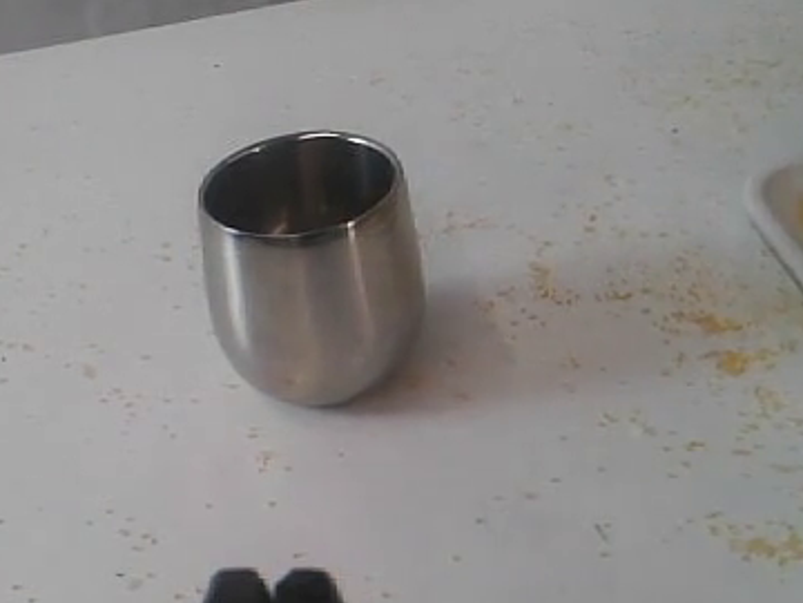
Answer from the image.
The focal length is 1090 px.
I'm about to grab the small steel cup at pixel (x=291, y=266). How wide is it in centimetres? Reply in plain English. Around 6.9 cm, I'd say.
